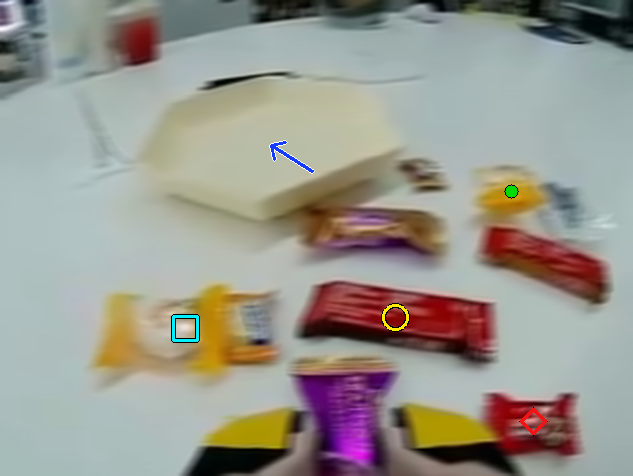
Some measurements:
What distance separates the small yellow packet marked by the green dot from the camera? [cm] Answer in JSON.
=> {"answer_cm": 24.5}
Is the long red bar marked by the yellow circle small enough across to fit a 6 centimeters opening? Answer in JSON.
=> {"answer": true}
